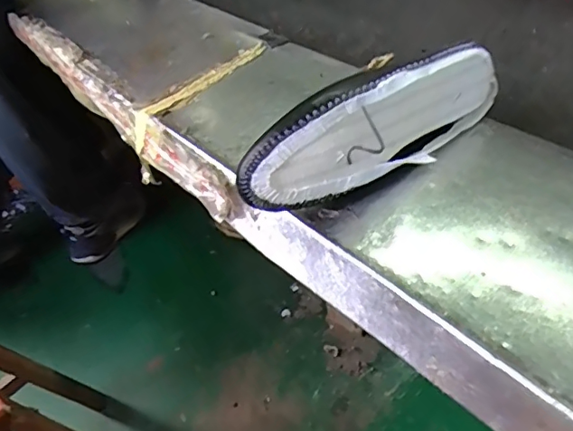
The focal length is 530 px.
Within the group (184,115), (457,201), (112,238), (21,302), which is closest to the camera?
(457,201)

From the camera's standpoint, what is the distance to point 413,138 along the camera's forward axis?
0.484 meters

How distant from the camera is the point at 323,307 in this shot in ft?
4.083

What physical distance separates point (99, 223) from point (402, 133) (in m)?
1.199

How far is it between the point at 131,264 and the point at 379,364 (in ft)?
2.252

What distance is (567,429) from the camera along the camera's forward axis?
31.8 cm

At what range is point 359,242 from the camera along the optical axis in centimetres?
44.7

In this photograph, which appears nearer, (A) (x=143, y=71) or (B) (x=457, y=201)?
(B) (x=457, y=201)

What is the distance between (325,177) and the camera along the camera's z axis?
1.473 ft

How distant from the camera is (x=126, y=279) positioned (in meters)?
1.380

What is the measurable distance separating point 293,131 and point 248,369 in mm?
841

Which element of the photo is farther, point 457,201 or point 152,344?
point 152,344

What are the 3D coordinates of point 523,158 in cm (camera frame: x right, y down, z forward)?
(21.7, -5.2, 48.3)

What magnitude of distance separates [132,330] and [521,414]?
1.102m

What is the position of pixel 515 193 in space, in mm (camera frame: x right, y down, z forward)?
(196, -19, 450)

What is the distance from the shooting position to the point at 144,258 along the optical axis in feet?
4.596

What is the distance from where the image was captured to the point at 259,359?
3.837 ft

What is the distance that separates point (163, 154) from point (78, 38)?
0.416 meters

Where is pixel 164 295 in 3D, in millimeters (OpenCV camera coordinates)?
(-308, 201, 1327)

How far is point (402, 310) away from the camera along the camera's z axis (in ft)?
1.297

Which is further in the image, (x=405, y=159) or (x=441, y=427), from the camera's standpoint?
(x=441, y=427)

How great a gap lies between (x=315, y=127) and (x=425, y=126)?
0.121 meters

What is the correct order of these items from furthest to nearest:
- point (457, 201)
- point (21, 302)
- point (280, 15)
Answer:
point (21, 302)
point (280, 15)
point (457, 201)
